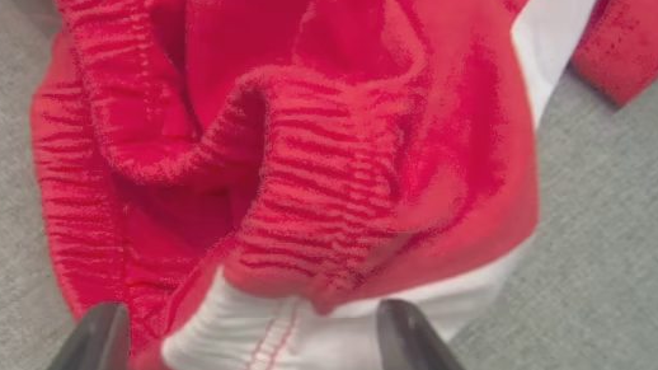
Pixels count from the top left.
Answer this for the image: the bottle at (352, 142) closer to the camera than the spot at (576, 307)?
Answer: I can't spot any bottle.
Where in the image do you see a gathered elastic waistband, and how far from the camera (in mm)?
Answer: (316, 196), 97 mm
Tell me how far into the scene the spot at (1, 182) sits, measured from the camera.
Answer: Approximately 147 mm
